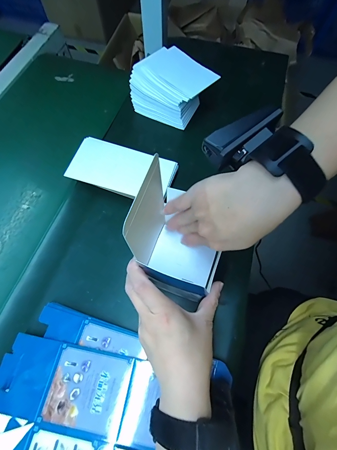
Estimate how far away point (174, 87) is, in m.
0.397
